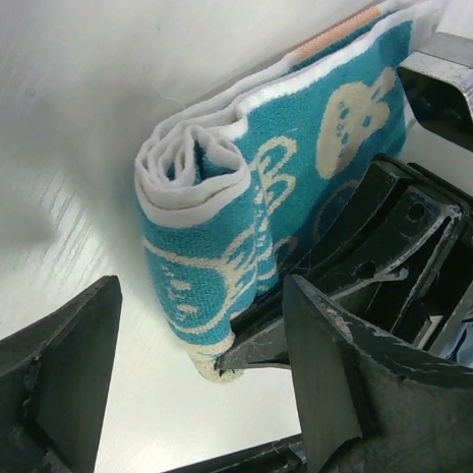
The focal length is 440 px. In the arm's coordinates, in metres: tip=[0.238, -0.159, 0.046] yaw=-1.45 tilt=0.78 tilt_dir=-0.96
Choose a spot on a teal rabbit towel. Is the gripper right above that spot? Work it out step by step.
Teal rabbit towel: at (205, 240)
Where the gripper would land: (174, 266)
Gap right in the picture ≈ 0.008 m
Gap up in the picture ≈ 0.011 m
Picture right, in the arm's axes = (cos(yaw), sin(yaw)) = (cos(-1.45), sin(-1.45)) = (0.121, -0.993)
Picture up, in the arm's axes = (-sin(yaw), cos(yaw)) = (0.993, 0.121)
Move = gap right × picture right + gap up × picture up = 0.008 × (0.121, -0.993) + 0.011 × (0.993, 0.121) = (0.012, -0.007) m
New position = tip + move = (0.238, -0.159) + (0.012, -0.007) = (0.250, -0.166) m
Distance to move = √(0.012² + (-0.007)²) = 0.014 m
Lined up (within 0.02 m)? 0.014 < 0.02, so yes
